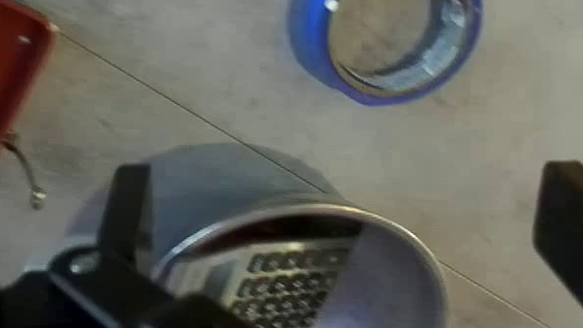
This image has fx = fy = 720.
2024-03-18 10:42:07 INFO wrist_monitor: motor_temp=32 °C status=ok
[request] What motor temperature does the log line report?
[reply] The log reports a motor temperature of 32 °C.
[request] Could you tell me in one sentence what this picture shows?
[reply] It is a slightly blurry view looking down past black gripper fingers at a round, open container and a few everyday objects on a pale grey surface.
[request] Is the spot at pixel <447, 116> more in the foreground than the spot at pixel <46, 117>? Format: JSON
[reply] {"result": false}
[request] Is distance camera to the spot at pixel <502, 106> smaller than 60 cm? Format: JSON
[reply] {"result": true}
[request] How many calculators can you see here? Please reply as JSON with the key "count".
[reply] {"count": 1}
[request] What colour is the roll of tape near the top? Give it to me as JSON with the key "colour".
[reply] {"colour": "blue"}
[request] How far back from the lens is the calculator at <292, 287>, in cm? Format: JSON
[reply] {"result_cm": 46}
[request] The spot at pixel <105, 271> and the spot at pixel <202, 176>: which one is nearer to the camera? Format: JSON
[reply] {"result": "spot at pixel <105, 271>"}
